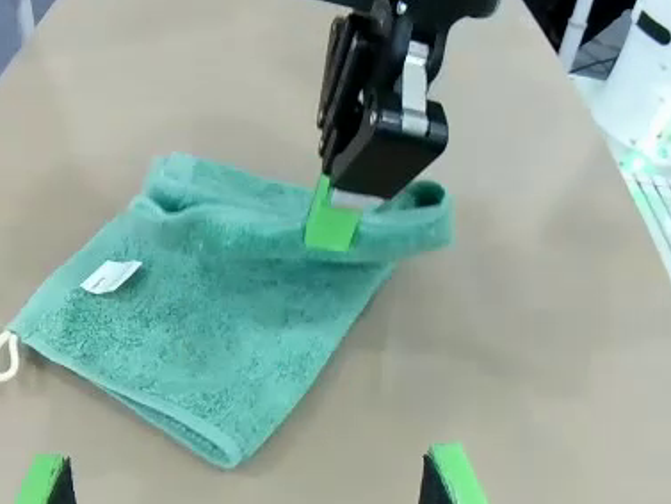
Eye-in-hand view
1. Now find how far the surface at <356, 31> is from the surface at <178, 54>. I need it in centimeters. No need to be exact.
40 centimeters.
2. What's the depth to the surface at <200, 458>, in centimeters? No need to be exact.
33 centimeters.
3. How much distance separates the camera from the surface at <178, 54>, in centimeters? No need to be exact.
61 centimeters.
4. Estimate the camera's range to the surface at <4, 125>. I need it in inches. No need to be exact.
20 inches.
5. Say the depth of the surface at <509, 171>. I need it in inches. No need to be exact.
21 inches.
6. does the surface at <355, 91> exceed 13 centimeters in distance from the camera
Yes.
